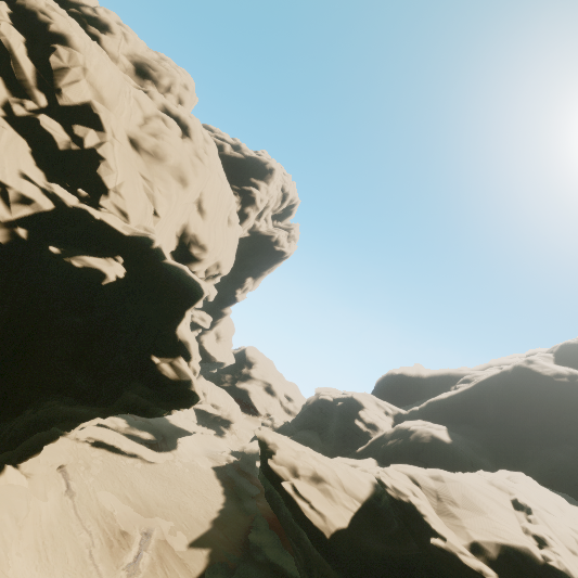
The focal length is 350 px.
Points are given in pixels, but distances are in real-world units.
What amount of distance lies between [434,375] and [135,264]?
6899cm

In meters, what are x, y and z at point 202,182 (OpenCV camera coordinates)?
(-6.22, -7.68, 25.39)

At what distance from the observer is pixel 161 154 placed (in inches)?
928

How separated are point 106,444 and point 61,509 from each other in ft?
35.7

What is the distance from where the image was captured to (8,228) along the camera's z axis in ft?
44.8

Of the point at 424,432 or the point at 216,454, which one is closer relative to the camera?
the point at 424,432

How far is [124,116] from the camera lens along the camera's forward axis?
23086mm

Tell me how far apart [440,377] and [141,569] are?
192 feet

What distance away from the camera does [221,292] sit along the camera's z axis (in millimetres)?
63465

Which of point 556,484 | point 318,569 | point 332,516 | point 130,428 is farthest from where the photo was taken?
point 130,428

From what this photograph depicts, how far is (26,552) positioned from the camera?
1037 inches

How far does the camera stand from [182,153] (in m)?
25.6

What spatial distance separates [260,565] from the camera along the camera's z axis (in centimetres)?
3449

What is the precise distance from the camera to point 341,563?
17.0 metres

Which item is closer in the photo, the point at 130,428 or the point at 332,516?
the point at 332,516

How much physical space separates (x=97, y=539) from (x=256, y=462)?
71.6ft

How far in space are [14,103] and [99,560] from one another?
3367 centimetres

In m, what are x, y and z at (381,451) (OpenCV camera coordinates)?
(11.85, 20.80, 43.86)

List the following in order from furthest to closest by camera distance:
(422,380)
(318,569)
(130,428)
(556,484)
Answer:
1. (422,380)
2. (130,428)
3. (556,484)
4. (318,569)

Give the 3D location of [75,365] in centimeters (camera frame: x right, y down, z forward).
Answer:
(-841, 304, 1410)

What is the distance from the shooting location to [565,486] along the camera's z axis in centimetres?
3655

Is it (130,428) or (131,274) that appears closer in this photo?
(131,274)

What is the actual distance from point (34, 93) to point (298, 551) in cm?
3274
